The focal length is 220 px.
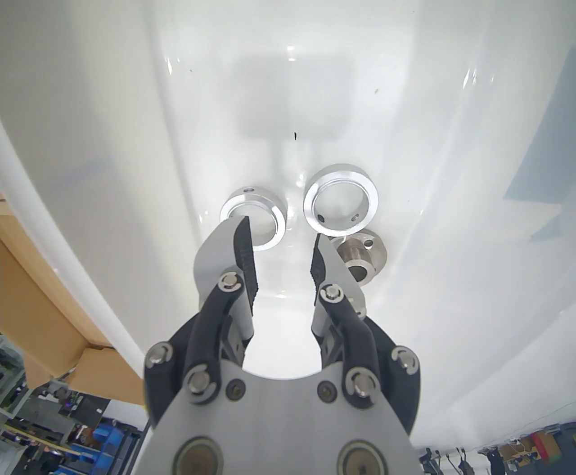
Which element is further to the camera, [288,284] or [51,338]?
[51,338]

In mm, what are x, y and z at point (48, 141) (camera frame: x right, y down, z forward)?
(-127, -54, 107)

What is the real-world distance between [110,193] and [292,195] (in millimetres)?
131

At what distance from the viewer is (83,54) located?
0.11 metres

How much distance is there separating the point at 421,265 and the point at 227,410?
19.1 cm

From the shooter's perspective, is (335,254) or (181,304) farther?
(181,304)

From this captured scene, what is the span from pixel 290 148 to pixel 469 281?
0.20 m

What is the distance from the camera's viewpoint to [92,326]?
1.003 feet

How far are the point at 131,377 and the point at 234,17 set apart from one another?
42.8 centimetres

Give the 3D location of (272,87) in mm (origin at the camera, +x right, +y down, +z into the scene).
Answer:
(-5, -88, 121)

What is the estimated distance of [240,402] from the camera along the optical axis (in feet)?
0.18

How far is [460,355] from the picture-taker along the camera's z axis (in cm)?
27.2

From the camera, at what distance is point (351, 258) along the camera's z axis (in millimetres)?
162

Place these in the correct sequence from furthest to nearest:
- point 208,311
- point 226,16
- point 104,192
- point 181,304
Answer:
point 181,304 → point 104,192 → point 226,16 → point 208,311

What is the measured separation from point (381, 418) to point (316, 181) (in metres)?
0.12

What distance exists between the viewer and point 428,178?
0.14 meters

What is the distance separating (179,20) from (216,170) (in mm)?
82

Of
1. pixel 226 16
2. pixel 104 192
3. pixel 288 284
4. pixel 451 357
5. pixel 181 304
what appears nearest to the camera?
pixel 226 16

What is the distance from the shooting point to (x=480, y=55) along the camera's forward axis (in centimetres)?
10.1

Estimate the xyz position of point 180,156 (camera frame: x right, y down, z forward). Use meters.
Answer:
(-0.070, -0.058, 0.148)

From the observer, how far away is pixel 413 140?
0.428 ft

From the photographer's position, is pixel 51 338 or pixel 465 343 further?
pixel 51 338

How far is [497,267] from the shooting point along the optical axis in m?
0.18
